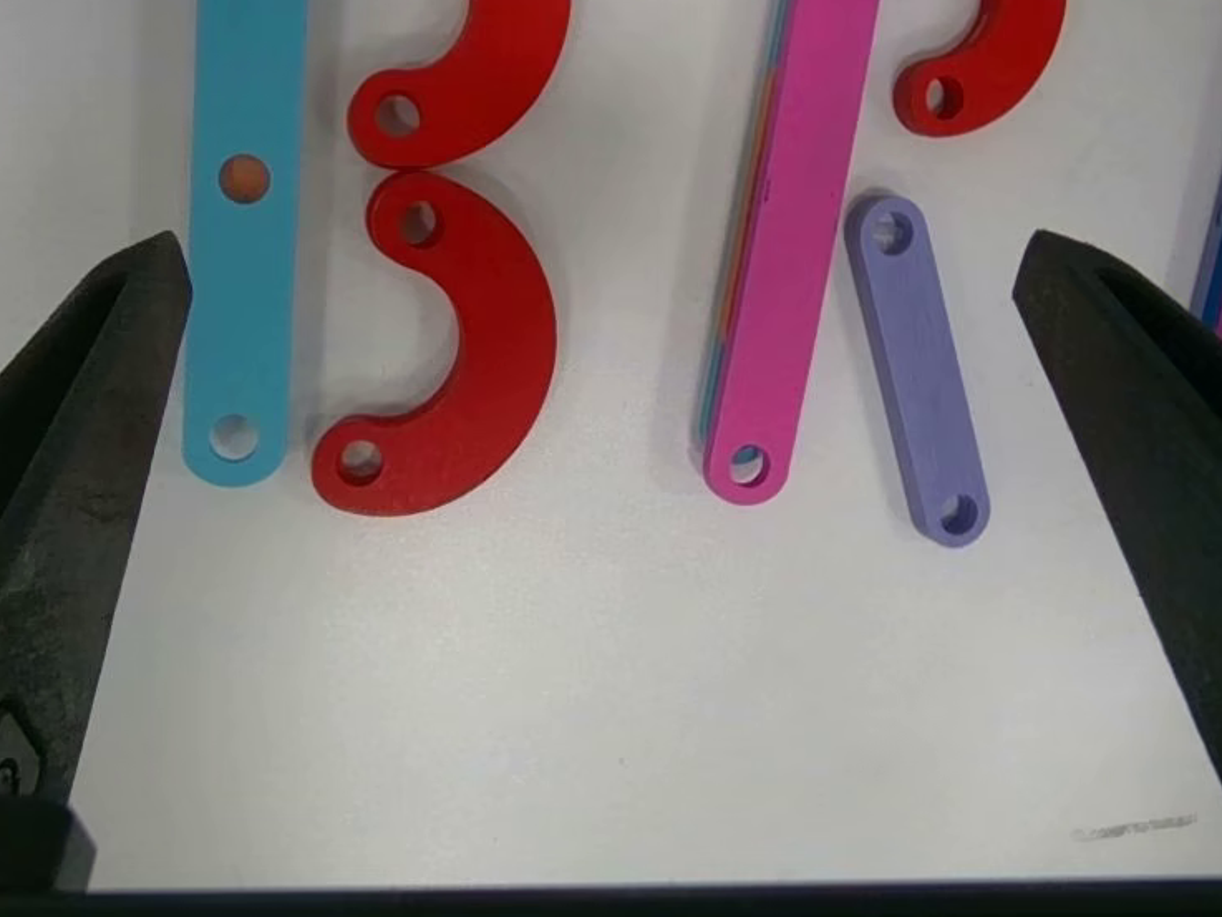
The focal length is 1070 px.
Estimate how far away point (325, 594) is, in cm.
22.9
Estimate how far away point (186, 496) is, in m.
0.22
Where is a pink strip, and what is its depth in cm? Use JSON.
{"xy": [823, 57], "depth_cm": 23.1}
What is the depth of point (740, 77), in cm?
23.8
